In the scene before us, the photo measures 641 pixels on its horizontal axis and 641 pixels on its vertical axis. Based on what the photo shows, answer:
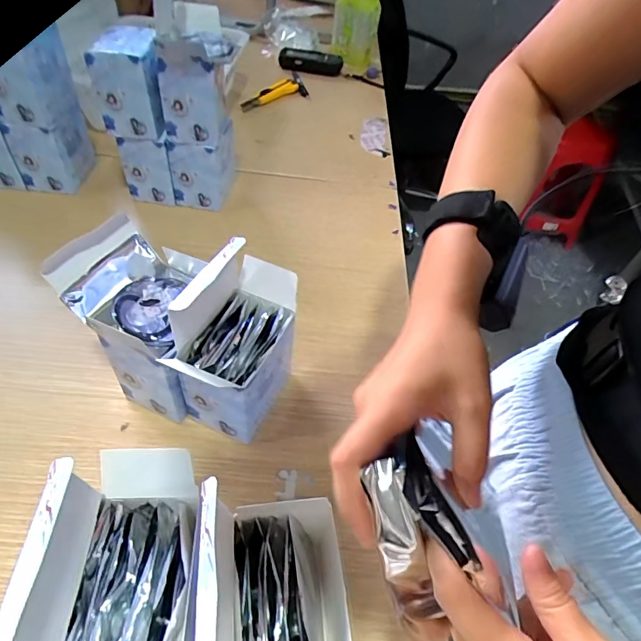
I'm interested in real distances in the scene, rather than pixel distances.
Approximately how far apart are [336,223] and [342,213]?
2.7 centimetres

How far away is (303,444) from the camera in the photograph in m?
0.436

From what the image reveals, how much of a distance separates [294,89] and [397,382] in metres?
0.939

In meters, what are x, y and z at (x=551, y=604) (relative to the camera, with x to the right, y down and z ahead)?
(0.104, 0.128, 0.200)

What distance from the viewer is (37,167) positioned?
0.652 m

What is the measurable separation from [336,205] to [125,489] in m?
0.529

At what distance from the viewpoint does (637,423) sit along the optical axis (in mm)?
244

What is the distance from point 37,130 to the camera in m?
0.601

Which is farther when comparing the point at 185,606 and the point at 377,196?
the point at 377,196

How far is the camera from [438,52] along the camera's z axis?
1.854 meters

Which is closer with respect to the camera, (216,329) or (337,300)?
(216,329)

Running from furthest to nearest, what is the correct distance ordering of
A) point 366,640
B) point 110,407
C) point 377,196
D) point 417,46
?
point 417,46 > point 377,196 > point 110,407 > point 366,640

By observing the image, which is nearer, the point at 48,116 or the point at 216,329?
the point at 216,329

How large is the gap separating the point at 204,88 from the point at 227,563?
0.522 meters

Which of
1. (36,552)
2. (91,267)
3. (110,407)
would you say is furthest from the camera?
(110,407)

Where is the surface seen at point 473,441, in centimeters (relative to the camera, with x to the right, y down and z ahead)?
(7.7, 6.1, 22.4)

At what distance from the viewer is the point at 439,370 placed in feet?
0.764

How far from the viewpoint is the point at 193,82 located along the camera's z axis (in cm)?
54.1

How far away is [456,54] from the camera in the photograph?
6.332ft

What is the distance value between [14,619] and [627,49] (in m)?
0.432

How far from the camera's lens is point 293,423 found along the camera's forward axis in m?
0.450

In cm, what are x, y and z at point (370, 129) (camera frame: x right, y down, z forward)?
(10.0, -38.3, 89.5)

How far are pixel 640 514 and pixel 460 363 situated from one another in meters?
0.125
